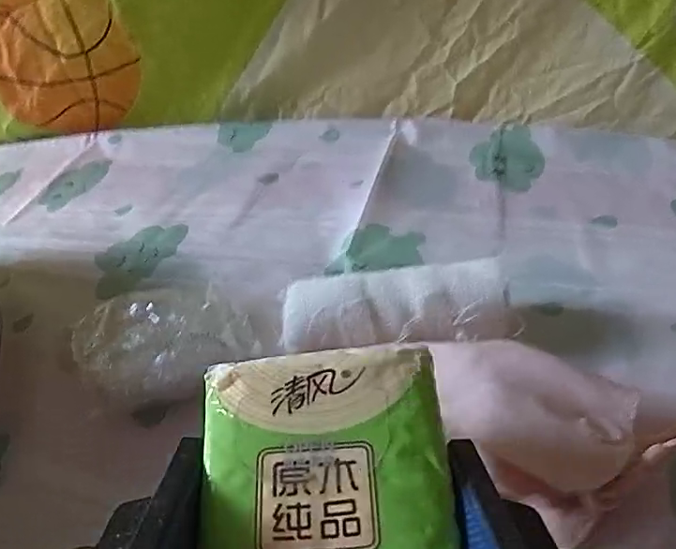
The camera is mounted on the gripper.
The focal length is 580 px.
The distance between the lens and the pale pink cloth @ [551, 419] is 14.3 cm.
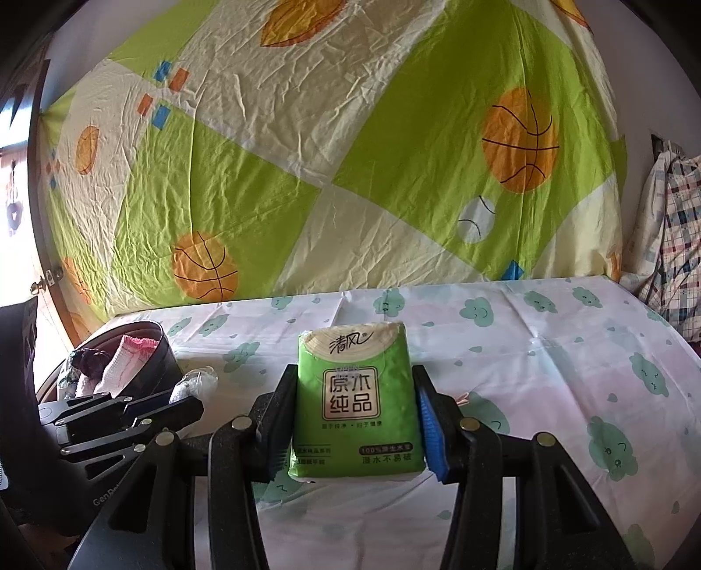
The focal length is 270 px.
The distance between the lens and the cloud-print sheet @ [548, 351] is 22.1 cm.
